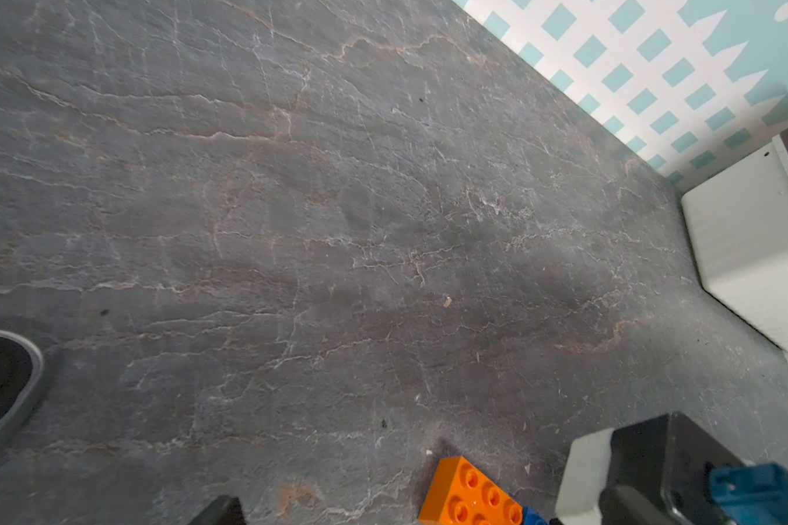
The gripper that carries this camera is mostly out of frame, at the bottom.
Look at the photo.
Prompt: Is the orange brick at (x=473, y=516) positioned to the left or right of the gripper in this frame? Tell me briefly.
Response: Right, as far as I can tell.

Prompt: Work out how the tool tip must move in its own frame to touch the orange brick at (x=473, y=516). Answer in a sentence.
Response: Go 0.028 m right, 0.089 m down and 0.065 m forward.

